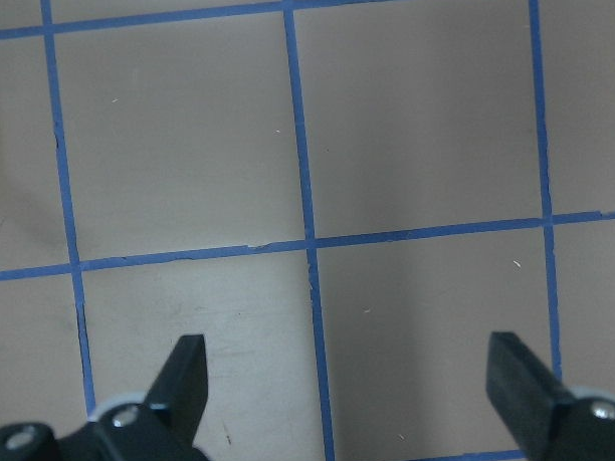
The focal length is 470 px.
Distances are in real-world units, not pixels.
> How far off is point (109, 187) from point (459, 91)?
0.363 m.
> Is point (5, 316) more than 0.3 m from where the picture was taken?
Yes.
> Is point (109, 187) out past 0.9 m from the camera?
No.
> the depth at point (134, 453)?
0.086 m.
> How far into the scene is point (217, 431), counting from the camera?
0.484 m.
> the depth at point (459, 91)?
0.466 m.
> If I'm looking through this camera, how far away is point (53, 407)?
0.484 m.
